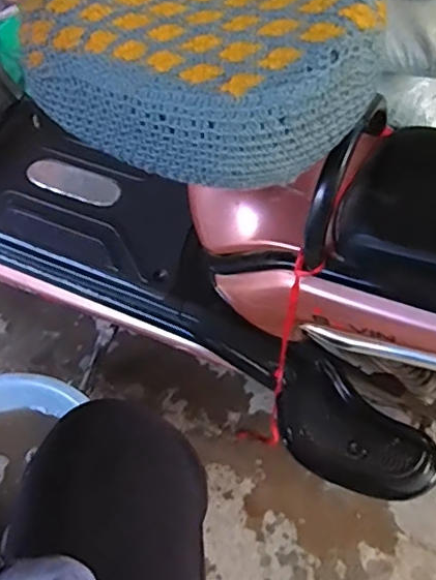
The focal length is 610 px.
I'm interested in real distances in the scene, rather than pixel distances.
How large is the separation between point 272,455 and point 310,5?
27.07 inches

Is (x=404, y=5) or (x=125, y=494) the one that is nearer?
(x=125, y=494)

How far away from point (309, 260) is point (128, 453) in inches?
8.96

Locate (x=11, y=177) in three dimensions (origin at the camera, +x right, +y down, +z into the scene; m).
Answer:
(-0.303, -0.168, 0.902)

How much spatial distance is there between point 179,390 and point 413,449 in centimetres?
42.3

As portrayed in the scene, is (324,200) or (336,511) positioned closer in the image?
(324,200)

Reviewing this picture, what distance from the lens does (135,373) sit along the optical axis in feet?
3.41

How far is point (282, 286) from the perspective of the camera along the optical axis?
60.8 cm

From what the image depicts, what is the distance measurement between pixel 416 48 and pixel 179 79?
0.67 metres

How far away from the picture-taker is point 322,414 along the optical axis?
75.1cm

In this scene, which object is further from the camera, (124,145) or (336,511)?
(336,511)

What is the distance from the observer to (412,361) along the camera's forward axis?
1.879 ft

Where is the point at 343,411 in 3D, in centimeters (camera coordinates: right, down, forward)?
(15.1, 14.6, 73.7)

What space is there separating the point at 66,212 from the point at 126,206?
0.09 meters

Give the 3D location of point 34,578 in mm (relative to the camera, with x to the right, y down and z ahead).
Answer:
(-103, 162, 357)

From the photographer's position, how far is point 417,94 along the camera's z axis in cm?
103.1

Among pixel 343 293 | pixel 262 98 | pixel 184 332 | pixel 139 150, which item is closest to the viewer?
pixel 262 98

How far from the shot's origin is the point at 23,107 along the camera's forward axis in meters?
0.96

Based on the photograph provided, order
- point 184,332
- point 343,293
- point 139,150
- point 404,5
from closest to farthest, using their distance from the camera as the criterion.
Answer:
point 139,150 → point 343,293 → point 184,332 → point 404,5

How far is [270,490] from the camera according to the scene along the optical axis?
0.91 m

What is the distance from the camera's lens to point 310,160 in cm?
44.7

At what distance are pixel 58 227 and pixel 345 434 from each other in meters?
0.47

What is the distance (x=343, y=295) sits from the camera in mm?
565
